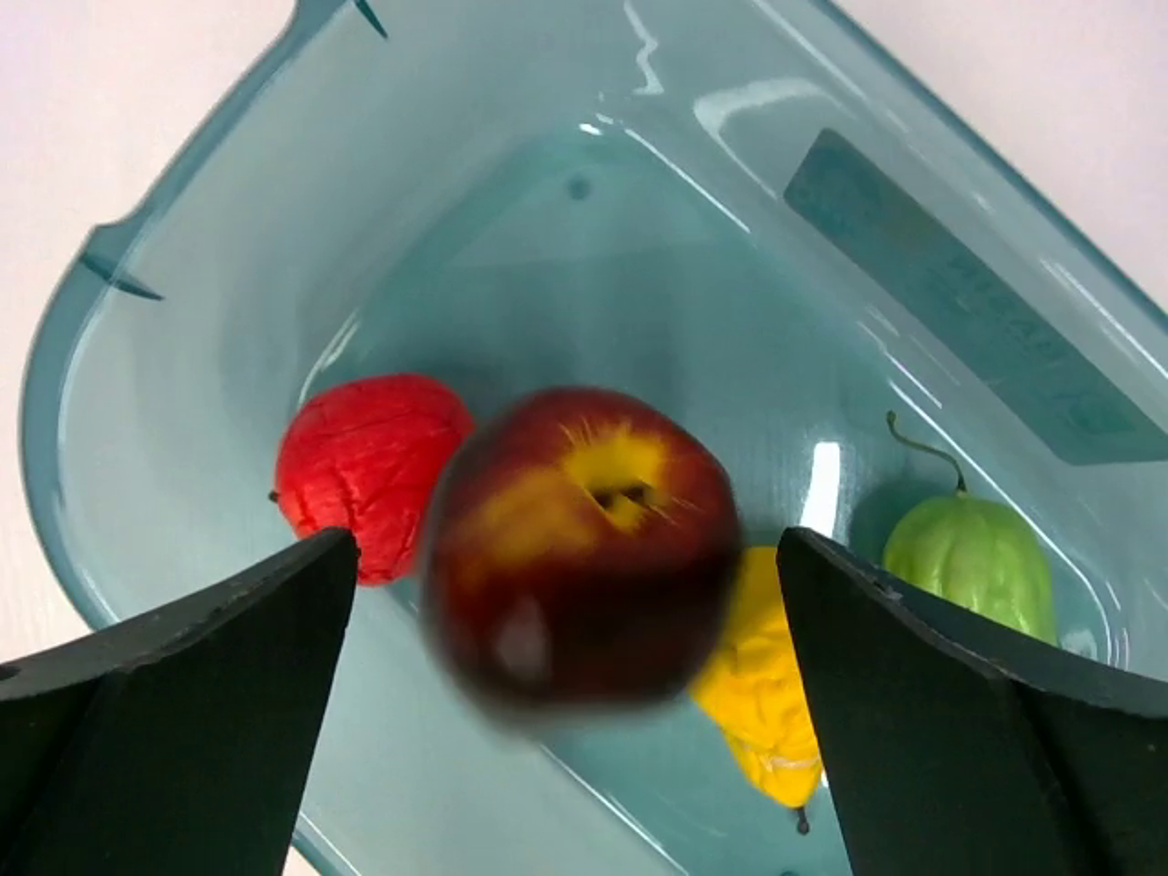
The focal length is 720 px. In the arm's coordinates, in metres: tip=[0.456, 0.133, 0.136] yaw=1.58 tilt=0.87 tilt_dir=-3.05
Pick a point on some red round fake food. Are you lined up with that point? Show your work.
Red round fake food: pixel (371, 442)
Spot straight below the gripper: (569, 537)
Offset right in the picture: about -0.064 m
Offset up in the picture: about 0.020 m
Picture right, in the arm's axes = (cos(yaw), sin(yaw)) = (cos(1.58), sin(1.58)) = (-0.009, 1.000)
Picture up, in the arm's axes = (-sin(yaw), cos(yaw)) = (-1.000, -0.009)
Move = offset right * picture right + offset up * picture up = -0.064 * (-0.009, 1.000) + 0.020 * (-1.000, -0.009) = (-0.019, -0.064) m
Goal = tip + move = (0.456, 0.133) + (-0.019, -0.064) = (0.437, 0.069) m
Distance to move = sqrt((-0.019)^2 + (-0.064)^2) = 0.067 m
Lined up (within 0.02 m)? 0.067 >= 0.02, so no
